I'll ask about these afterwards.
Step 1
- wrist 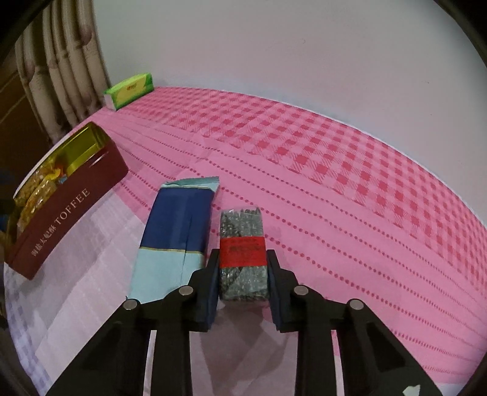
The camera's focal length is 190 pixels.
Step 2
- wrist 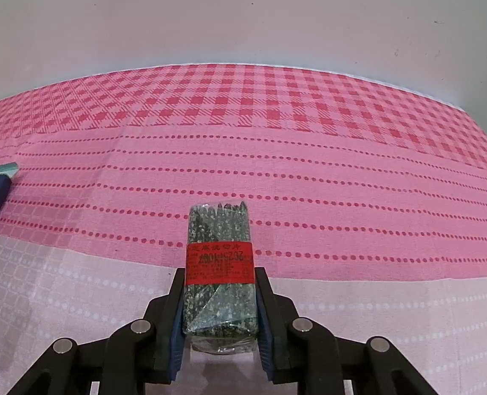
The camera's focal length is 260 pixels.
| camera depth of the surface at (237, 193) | 7 in |
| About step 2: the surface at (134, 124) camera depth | 9 in |
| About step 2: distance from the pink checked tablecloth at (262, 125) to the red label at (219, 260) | 6 in |
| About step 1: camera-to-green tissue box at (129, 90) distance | 14 in |
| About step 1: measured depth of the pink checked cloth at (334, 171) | 7 in |
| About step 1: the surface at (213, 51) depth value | 11 in |
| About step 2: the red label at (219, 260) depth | 4 in |
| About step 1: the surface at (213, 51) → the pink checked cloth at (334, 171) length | 13 in |
